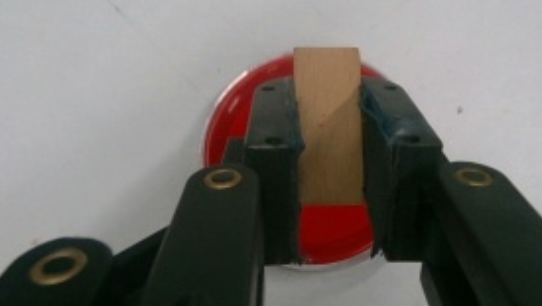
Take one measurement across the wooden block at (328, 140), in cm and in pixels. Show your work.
True size ≈ 3.8 cm
Endpoints: (326, 47), (330, 203)
Size in pixels = sqrt((330 - 326)^2 + (203 - 47)^2) = 156 px
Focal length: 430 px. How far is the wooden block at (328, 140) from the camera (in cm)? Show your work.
Distance from the camera = focal length * true size / size in pixels = 430 * 3.8 / 156 = 10.5 cm
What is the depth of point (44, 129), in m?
0.17
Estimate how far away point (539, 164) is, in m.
0.16
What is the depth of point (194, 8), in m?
0.18
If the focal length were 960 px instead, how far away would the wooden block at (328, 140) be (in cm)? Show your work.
Distance from the camera = focal length * true size / size in pixels = 960 * 3.8 / 156 = 23.4 cm
